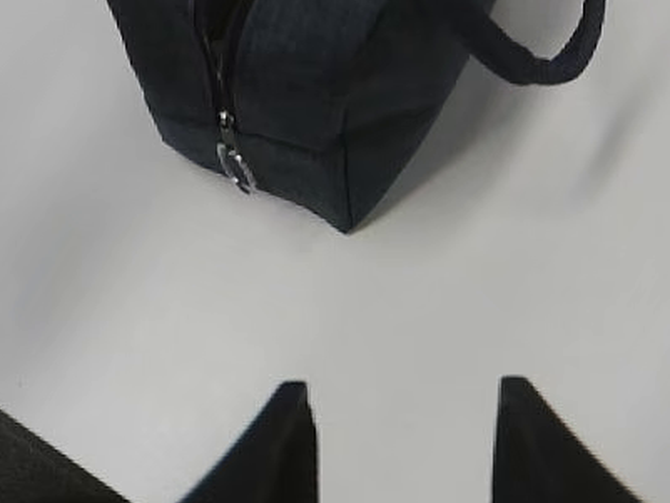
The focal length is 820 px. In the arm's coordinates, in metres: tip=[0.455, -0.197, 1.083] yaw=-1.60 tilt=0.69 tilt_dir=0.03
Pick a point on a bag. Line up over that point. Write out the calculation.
Bag: at (311, 27)
Where the gripper would land: (415, 467)
Gap right in the image ~ -0.037 m
Gap up in the image ~ 0.160 m
Image right, in the arm's axes = (cos(yaw), sin(yaw)) = (cos(-1.60), sin(-1.60)) = (-0.029, -1.000)
Image up, in the arm's axes = (-sin(yaw), cos(yaw)) = (1.000, -0.029)
Move = gap right * image right + gap up * image up = -0.037 * (-0.029, -1.000) + 0.160 * (1.000, -0.029) = (0.161, 0.032) m
New position = tip + move = (0.455, -0.197) + (0.161, 0.032) = (0.616, -0.165) m
Length of the move = sqrt(0.161**2 + 0.032**2) = 0.164 m
Lined up before the move (within 0.02 m)? 0.164 >= 0.02, so no
